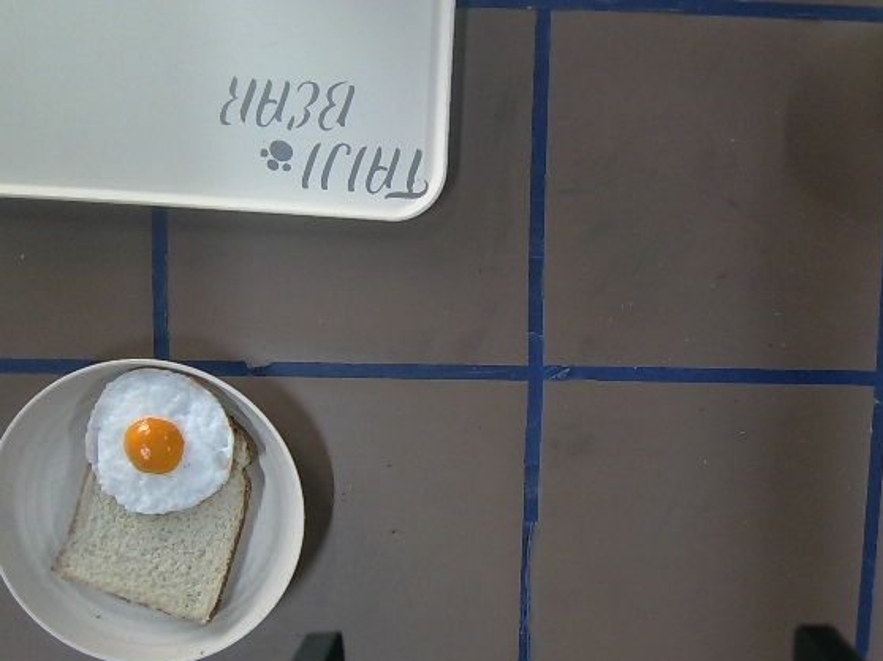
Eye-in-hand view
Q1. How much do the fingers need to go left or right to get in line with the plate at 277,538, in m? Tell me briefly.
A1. About 0.166 m to the left.

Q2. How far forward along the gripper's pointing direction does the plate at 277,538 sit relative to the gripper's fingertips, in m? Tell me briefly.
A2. Looks like 0.318 m.

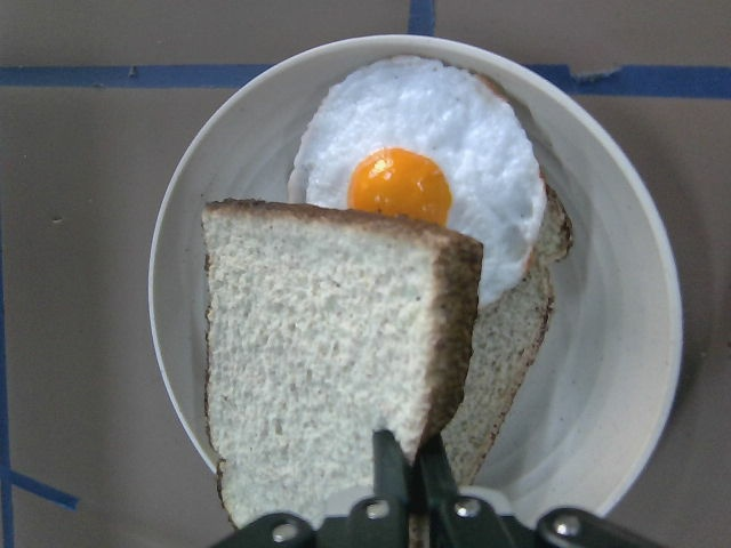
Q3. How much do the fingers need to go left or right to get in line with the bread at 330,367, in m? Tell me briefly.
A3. About 0.024 m to the left.

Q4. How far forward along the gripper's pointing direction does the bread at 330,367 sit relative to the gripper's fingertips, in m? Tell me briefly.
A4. Looks like 0.013 m.

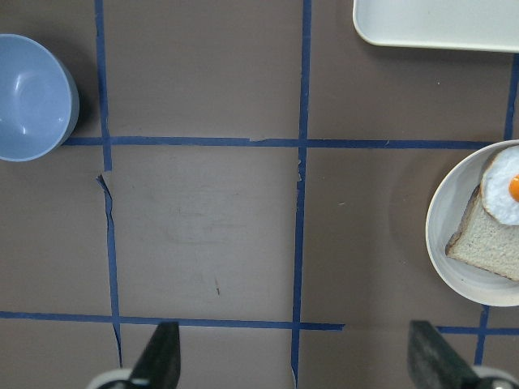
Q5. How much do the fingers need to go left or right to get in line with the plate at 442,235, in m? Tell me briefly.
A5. About 0.205 m to the right.

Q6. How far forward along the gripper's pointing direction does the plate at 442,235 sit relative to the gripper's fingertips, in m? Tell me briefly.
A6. Looks like 0.299 m.

